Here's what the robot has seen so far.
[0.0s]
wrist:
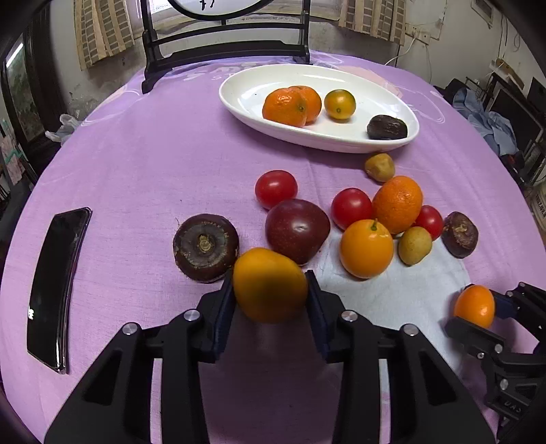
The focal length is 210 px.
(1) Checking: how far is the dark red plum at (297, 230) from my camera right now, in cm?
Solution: 11.2
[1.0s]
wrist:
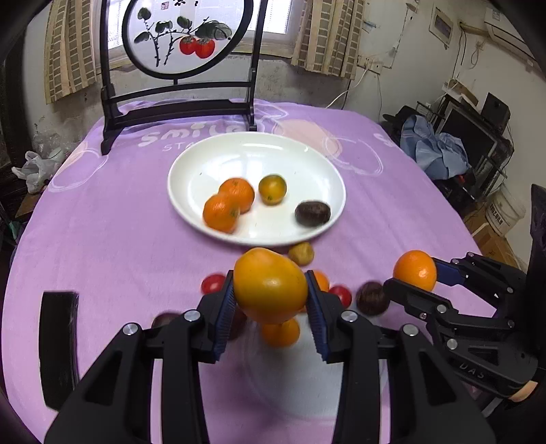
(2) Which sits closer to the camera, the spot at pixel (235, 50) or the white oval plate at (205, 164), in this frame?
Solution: white oval plate at (205, 164)
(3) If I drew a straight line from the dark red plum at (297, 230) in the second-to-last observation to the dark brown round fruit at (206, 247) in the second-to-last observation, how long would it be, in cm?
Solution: 5.3
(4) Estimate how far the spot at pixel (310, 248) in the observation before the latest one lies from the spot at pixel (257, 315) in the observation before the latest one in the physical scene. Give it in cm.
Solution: 4.5
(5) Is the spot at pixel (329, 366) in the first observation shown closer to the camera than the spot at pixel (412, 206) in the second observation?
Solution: Yes
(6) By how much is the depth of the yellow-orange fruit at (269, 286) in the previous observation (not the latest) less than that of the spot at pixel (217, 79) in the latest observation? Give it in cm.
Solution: 75.3
